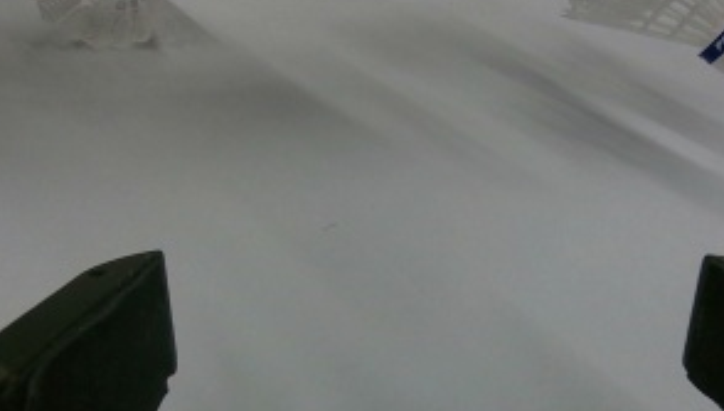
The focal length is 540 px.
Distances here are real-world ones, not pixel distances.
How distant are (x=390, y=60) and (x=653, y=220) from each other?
14.8 cm

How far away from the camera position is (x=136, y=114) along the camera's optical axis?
0.24 m

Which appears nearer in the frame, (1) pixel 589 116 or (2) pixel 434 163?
(2) pixel 434 163

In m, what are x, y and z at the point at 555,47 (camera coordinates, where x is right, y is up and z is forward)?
(0.109, 0.088, 0.301)

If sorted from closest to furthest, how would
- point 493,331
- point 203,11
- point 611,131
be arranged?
point 493,331
point 611,131
point 203,11

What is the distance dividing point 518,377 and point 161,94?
193mm

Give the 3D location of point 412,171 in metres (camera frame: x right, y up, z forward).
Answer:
(0.021, 0.014, 0.220)

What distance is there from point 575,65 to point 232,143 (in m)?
0.19

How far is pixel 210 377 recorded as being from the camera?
0.15 meters

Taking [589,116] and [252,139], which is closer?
[252,139]

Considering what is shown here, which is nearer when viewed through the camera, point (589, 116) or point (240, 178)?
point (240, 178)

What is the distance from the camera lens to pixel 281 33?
0.961 ft

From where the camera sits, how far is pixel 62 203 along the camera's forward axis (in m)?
0.20

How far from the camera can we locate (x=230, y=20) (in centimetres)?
29.9

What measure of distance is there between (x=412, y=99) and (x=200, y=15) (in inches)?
5.16

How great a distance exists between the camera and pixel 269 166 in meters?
0.22

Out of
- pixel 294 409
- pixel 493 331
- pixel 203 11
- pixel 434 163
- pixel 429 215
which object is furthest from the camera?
pixel 203 11

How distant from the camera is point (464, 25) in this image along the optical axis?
12.33 inches

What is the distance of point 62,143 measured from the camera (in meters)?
0.22

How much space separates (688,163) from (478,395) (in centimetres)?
15.7

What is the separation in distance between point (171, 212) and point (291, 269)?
51 mm

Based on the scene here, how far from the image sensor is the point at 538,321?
6.70 inches

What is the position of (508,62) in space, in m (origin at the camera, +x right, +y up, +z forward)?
(0.078, 0.076, 0.286)
